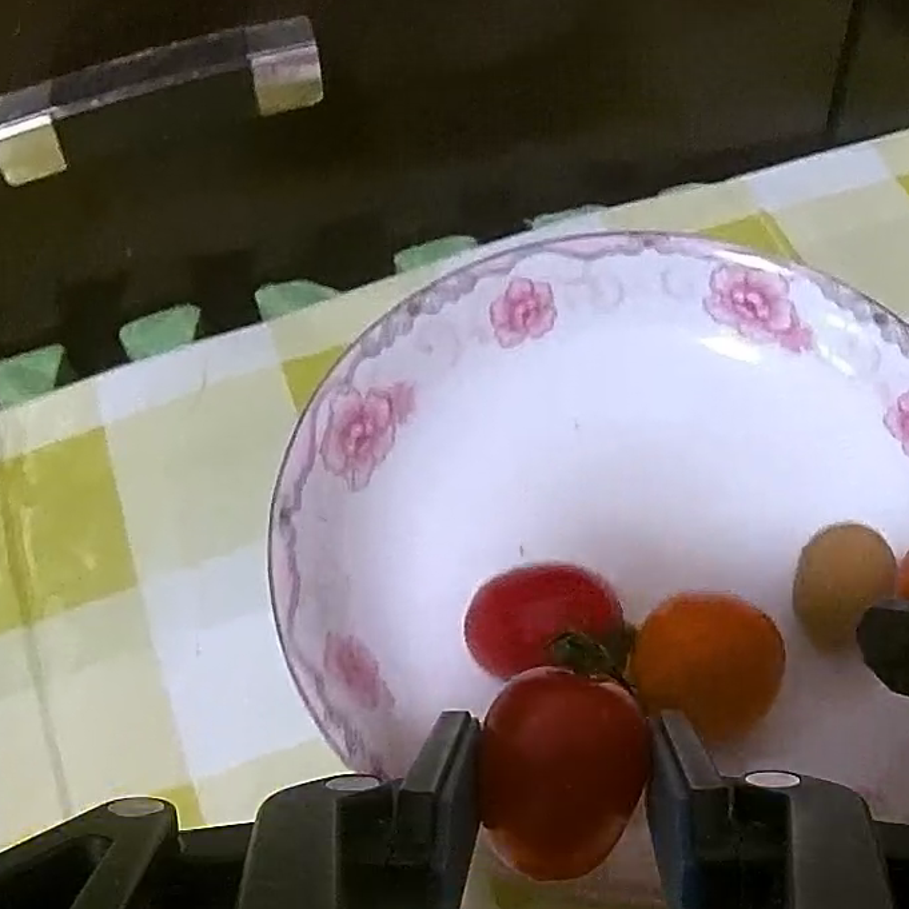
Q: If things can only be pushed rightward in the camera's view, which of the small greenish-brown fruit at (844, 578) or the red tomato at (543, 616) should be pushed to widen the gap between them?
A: the small greenish-brown fruit
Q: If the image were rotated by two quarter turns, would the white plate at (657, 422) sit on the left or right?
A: left
